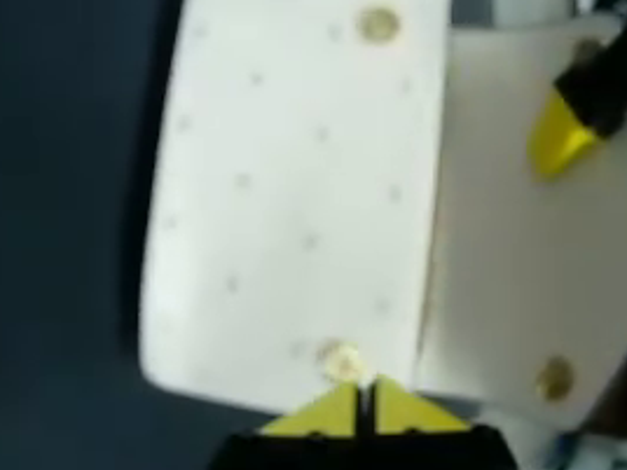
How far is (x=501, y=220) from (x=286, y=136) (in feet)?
0.35

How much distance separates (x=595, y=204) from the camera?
18.6 cm

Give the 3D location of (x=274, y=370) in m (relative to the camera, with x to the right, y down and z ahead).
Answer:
(-0.017, 0.059, 0.211)

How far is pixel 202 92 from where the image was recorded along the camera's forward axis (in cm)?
22.1

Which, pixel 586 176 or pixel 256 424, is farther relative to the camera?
pixel 256 424

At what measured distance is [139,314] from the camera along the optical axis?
25.7 centimetres

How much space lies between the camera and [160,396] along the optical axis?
268mm

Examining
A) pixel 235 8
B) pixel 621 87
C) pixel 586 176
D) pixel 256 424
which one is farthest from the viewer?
pixel 256 424

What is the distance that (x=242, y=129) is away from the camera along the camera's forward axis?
0.22 meters

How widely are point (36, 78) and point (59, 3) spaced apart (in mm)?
40

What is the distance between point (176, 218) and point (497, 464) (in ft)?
0.60

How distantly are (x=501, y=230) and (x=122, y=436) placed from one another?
0.755 ft

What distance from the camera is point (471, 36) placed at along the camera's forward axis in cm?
23.5

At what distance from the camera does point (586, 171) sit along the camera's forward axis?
19.0cm

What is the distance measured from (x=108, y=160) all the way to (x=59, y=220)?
40 mm

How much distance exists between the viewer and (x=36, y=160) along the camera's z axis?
21.3 centimetres

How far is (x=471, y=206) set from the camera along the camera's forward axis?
0.23 meters

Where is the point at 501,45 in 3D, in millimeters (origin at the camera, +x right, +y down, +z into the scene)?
(93, -94, 223)

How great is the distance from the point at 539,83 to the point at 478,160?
48 mm

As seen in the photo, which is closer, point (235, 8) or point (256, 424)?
point (235, 8)

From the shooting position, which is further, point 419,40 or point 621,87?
point 419,40

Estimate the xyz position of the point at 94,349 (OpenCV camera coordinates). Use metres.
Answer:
(-0.115, 0.061, 0.240)

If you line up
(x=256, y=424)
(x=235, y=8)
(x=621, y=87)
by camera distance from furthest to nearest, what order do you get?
(x=256, y=424) → (x=235, y=8) → (x=621, y=87)
